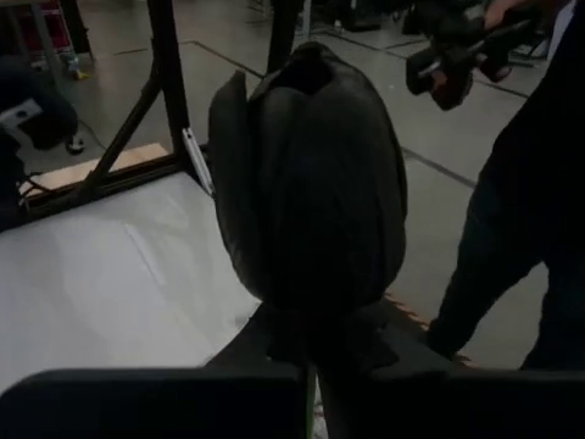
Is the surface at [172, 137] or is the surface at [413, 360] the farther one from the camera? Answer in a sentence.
The surface at [172, 137] sits farther back.
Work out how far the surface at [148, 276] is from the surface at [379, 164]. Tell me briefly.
Somewhere around 62.8 centimetres.
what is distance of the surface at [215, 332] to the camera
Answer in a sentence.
It's 55.9 centimetres away.
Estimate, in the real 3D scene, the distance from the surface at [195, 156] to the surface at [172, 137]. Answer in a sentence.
It comes to 7.0 centimetres.
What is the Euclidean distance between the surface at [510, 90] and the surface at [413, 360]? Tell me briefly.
416.2 centimetres or so.
